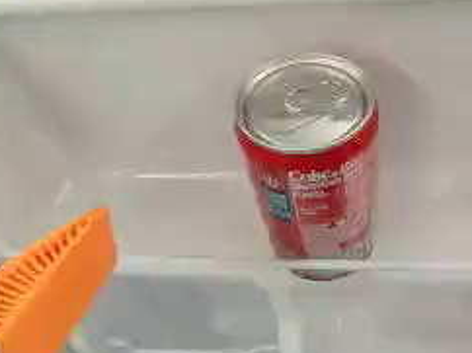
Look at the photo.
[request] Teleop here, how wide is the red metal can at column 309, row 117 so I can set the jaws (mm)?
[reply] approximately 49 millimeters
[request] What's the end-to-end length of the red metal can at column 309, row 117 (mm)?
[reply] approximately 90 millimeters
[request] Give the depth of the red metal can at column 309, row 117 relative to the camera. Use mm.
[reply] approximately 173 millimeters
